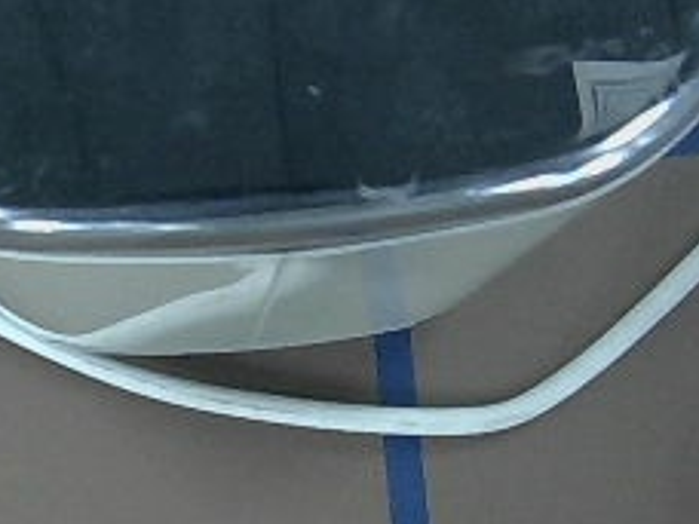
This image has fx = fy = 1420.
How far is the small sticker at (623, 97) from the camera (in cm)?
20.0
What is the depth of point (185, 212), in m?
0.207
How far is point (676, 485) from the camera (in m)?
0.383
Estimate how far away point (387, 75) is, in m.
0.204
